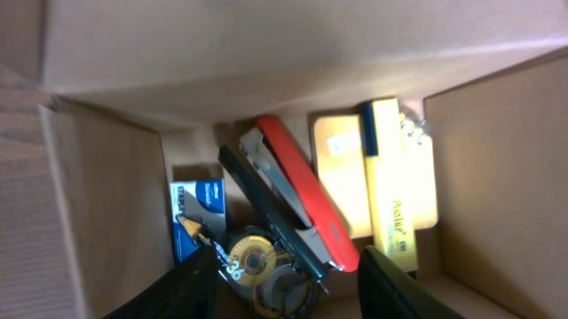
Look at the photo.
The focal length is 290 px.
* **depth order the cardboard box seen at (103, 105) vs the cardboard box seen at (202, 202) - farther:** The cardboard box seen at (202, 202)
